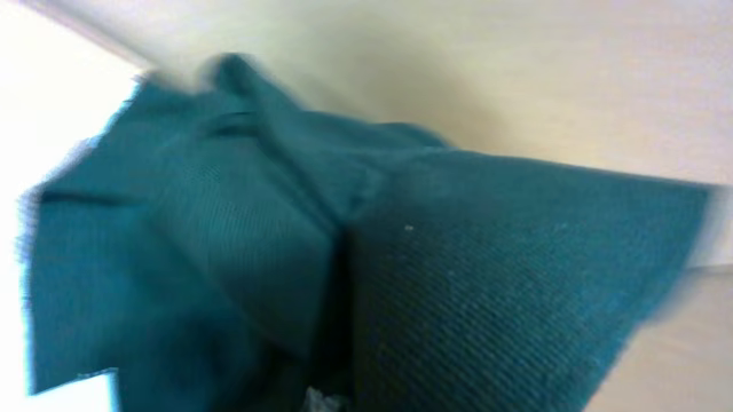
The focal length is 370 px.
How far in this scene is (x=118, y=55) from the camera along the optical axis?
318mm

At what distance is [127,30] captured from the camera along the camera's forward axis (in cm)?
29.8

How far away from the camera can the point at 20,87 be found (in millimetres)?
279

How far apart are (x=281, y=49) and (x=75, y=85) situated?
0.572 feet

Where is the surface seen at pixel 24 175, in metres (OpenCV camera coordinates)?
(-0.241, -0.020, 0.262)

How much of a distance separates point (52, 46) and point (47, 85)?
0.036 m

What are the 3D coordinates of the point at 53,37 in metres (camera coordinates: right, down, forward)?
(-0.252, -0.136, 0.300)

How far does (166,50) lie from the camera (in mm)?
303

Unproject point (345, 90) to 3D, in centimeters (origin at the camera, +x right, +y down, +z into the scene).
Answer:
(-1.4, -8.8, 28.9)

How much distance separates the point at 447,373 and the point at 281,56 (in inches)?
10.58

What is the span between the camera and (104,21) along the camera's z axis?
29.8 cm

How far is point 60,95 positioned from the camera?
28.9 cm

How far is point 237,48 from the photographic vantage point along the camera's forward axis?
0.282 meters

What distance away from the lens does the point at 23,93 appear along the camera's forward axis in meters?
0.279

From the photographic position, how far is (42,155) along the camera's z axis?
27.2 centimetres
